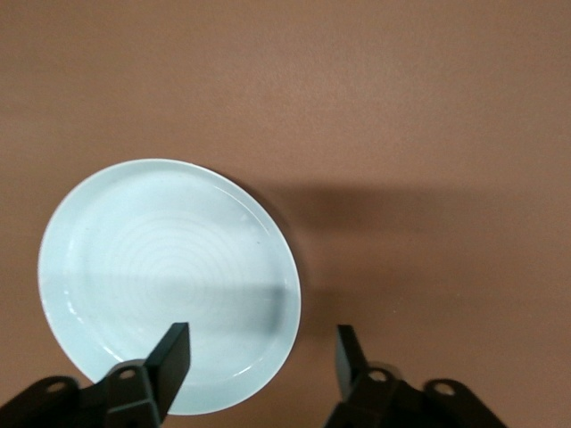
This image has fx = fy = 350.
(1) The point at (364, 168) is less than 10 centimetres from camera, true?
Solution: No.
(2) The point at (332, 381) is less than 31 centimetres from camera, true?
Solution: Yes.
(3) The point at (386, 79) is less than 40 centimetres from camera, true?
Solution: Yes.
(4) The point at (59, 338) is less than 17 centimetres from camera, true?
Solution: No.
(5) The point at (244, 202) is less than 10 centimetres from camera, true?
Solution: No.
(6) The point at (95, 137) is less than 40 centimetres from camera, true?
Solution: Yes.
